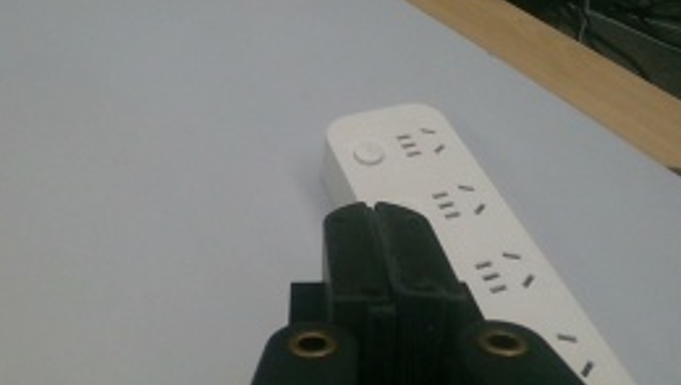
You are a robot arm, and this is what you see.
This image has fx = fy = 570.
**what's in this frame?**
A black gripper with its jaws closed is over a white power strip on a pale grey-blue surface, with a wood-coloured edge and some dark clutter at the top right.

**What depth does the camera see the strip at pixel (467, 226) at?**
approximately 25.8 centimetres

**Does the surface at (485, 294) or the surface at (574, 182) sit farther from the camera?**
the surface at (574, 182)

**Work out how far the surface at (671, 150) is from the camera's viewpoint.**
approximately 36.7 centimetres

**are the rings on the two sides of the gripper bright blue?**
No, they're a brassy gold colour.

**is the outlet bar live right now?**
Can't tell from the photo whether it has power.

